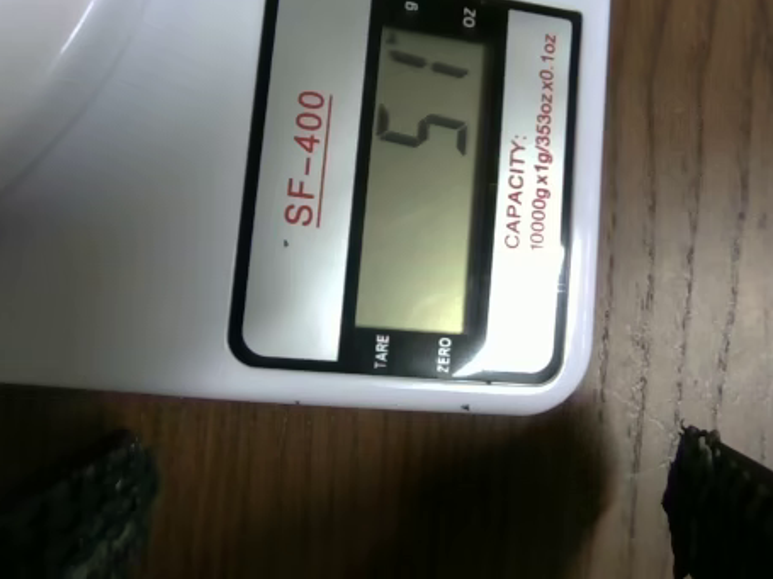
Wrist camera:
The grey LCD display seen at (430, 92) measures 18 millimeters across.
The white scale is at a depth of 90 millimeters.
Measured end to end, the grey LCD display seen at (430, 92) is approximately 52 millimeters.
